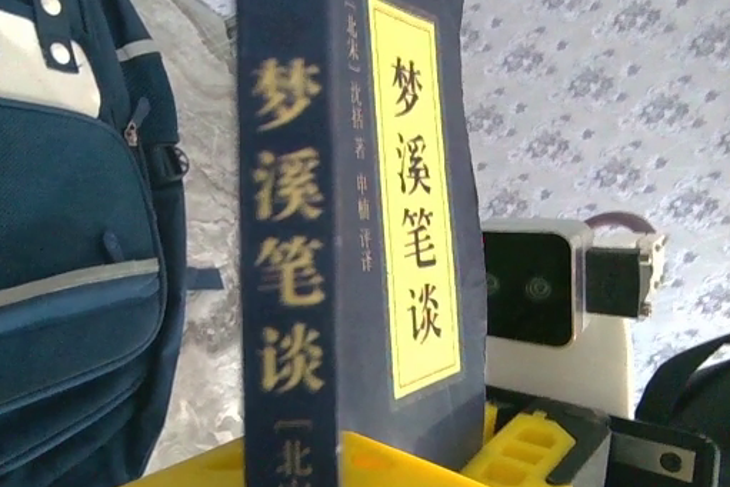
**Should the camera pan left to bring the bag at (x=5, y=283) to the centre of the shot?**
Yes.

**Which direction, left or right, would a camera pan that heads away from the bag at (x=5, y=283)?**
Right.

